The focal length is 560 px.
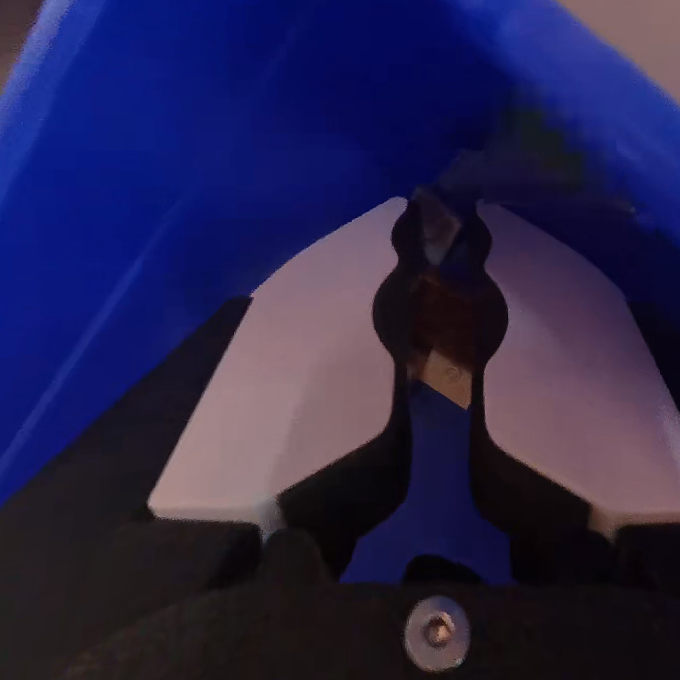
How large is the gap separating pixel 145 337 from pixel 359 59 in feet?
0.23

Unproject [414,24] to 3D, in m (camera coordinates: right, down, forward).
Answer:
(0.011, -0.047, 0.076)

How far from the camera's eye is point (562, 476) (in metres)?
0.07

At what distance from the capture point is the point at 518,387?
7.7cm

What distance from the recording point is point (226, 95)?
7.3 centimetres

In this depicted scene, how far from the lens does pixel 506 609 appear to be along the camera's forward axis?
0.05 m

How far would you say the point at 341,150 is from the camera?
0.332ft

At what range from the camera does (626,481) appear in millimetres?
65

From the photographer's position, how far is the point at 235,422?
0.08 metres

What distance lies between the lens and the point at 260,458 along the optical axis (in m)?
0.07

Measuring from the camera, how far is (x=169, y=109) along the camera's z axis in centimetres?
7.1

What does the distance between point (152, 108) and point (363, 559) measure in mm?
161

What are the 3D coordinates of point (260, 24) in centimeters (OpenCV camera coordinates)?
(-0.9, -3.8, 6.5)

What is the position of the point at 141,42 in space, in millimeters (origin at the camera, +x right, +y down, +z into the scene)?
(-20, -32, 60)
